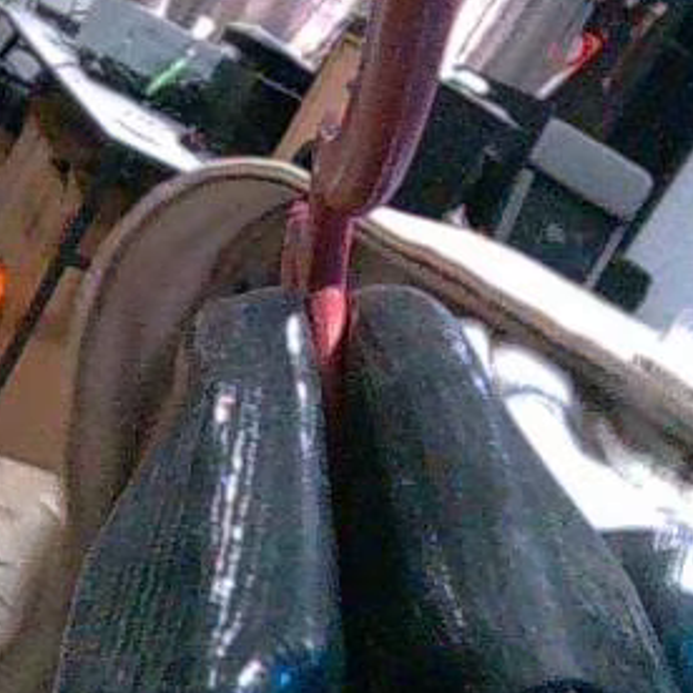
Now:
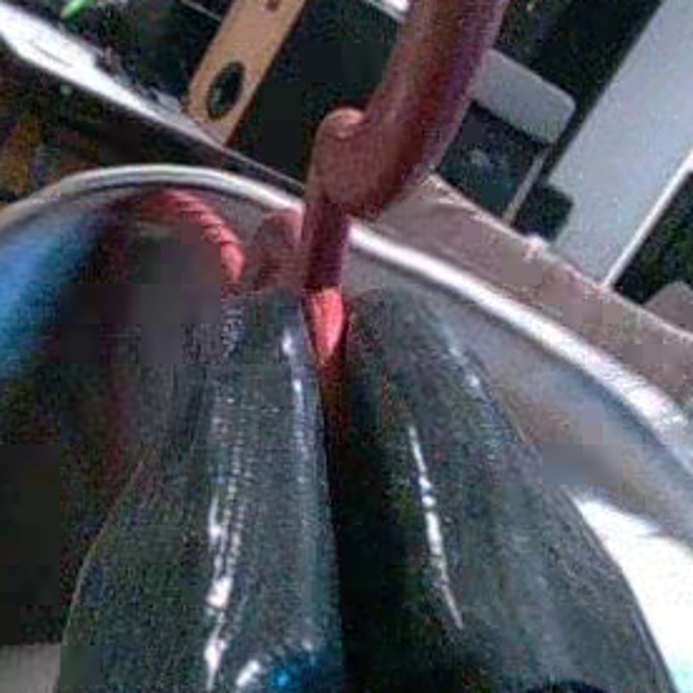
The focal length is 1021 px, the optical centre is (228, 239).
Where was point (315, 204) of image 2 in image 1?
on the gripper
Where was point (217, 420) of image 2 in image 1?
on the gripper
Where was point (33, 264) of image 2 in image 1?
hidden
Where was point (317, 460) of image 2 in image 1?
on the gripper
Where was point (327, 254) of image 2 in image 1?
on the gripper
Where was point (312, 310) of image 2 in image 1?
on the gripper
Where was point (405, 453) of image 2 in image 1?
on the gripper
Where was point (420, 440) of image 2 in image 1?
on the gripper
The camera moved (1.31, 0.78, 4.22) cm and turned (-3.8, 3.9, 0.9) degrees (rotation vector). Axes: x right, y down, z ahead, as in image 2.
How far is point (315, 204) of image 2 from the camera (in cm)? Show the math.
In image 1: it moves with the camera, so can't triangulate
Depth ≈ 9.9 cm
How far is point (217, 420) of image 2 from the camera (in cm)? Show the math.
In image 1: it moves with the camera, so can't triangulate
Depth ≈ 7.1 cm
